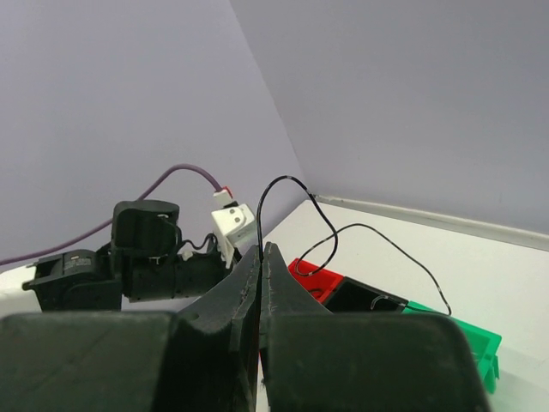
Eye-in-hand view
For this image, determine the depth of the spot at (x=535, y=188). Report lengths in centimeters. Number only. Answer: 55.8
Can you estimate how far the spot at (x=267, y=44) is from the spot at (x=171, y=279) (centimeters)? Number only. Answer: 60.0
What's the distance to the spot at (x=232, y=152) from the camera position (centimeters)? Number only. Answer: 81.5
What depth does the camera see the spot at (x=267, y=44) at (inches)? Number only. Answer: 30.2
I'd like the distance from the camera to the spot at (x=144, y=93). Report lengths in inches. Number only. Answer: 26.0
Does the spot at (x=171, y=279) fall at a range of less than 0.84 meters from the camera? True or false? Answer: True
